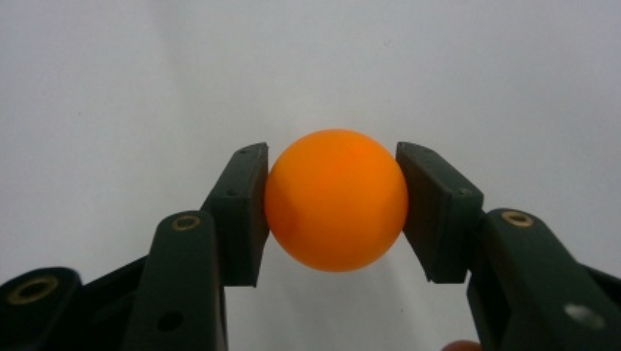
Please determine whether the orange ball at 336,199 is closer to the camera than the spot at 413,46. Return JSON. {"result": true}
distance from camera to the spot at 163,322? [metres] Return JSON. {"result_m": 0.049}
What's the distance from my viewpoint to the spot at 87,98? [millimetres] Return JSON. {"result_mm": 192}
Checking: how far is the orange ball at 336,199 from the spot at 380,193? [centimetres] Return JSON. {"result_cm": 1.2}
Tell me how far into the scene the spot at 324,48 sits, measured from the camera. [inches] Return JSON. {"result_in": 7.1}
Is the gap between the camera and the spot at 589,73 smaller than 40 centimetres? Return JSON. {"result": true}
